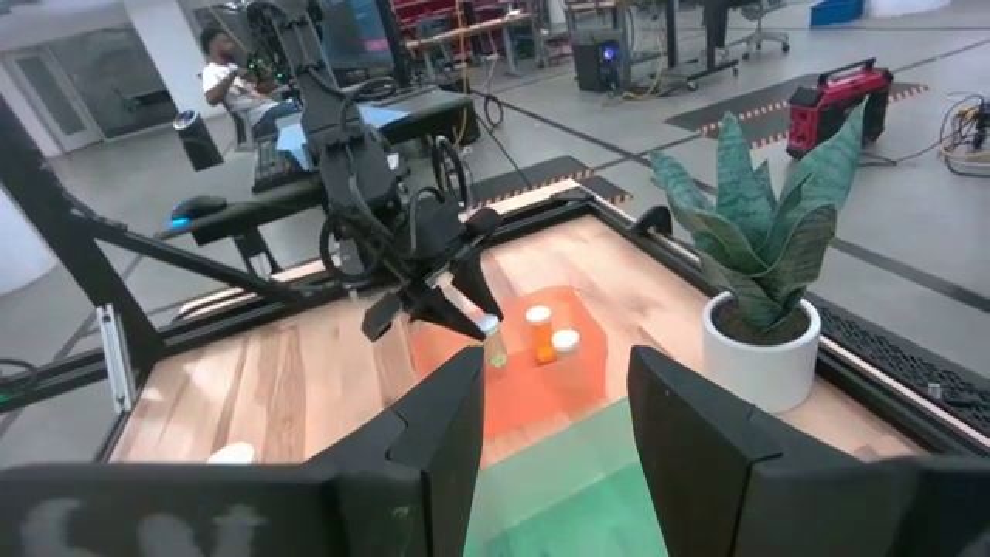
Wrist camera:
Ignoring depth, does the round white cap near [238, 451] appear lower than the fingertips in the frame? yes
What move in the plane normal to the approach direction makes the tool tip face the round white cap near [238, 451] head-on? left 24.7 centimeters; down 24.5 centimeters
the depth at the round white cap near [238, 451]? around 45.0 centimeters
